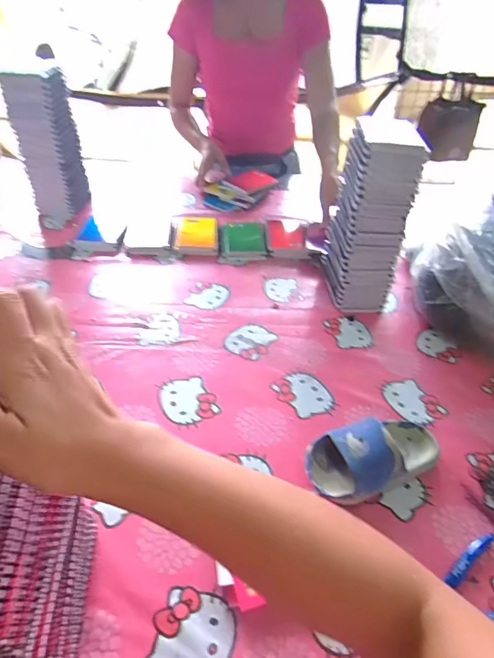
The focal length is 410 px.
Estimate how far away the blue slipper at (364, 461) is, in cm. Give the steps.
Edges: (312, 485), (424, 427)
Actual span across the view ≈ 15.0 cm
Apparent span = √((424 − 312)² + (485 − 427)²) = 126 px
Distance = focal length × actual span ÷ apparent span = 410 × 15.0 ÷ 126 = 48.8 cm
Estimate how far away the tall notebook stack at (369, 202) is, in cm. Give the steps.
Edges: (397, 119), (349, 312)
Actual span across the view ≈ 34.6 cm
Apparent span = √((397 − 349)² + (312 − 119)²) = 199 px
Distance = focal length × actual span ÷ apparent span = 410 × 34.6 ÷ 199 = 71.3 cm
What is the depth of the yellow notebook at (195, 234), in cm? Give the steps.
Edges: (172, 237), (218, 237)
Actual span across the view ≈ 10.0 cm
Apparent span = 218 − 172 = 46 px
Distance = focal length × actual span ÷ apparent span = 410 × 10.0 ÷ 46 = 89.1 cm
